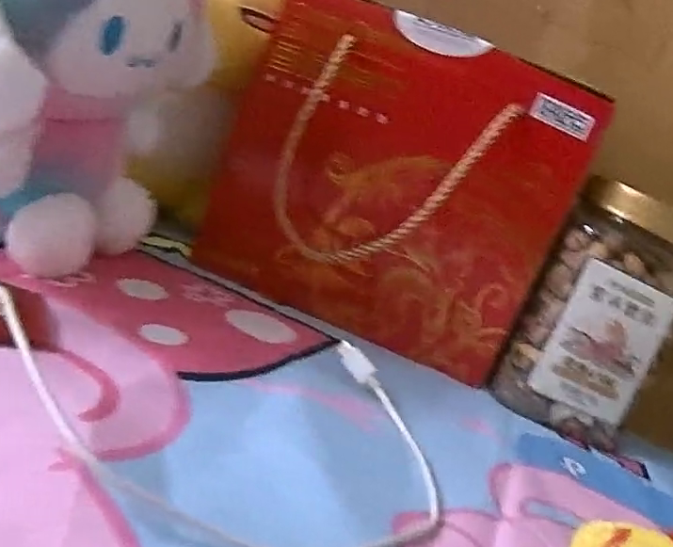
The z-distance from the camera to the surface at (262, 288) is 44 cm.
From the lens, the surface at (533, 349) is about 40 cm away.
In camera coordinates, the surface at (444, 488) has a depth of 27 cm.
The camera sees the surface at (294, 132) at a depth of 41 cm.
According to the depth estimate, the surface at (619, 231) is 39 cm from the camera.
